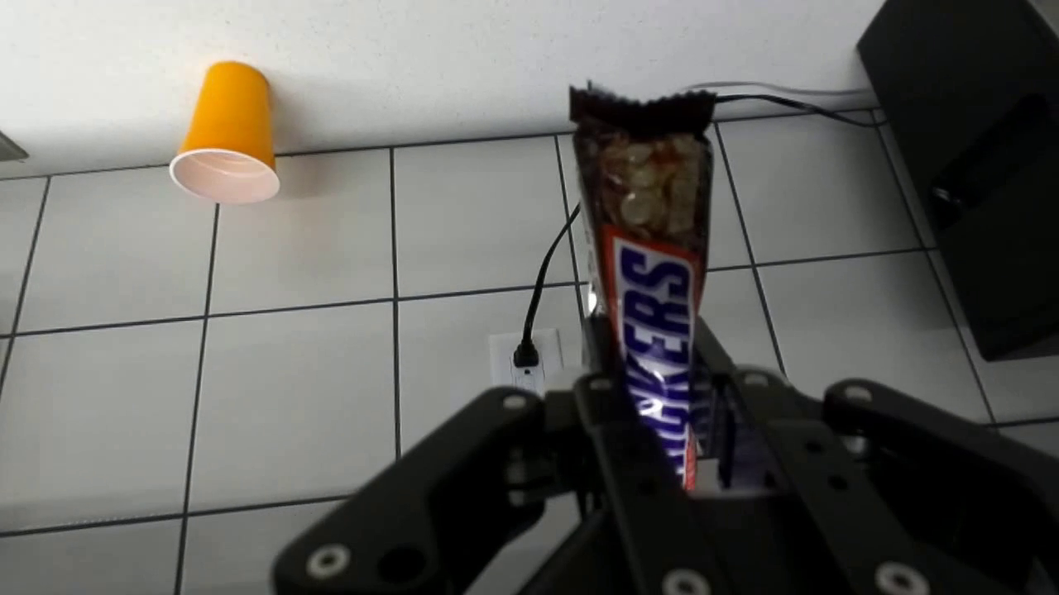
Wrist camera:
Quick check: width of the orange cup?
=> 7.6 centimeters.
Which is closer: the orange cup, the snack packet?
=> The snack packet.
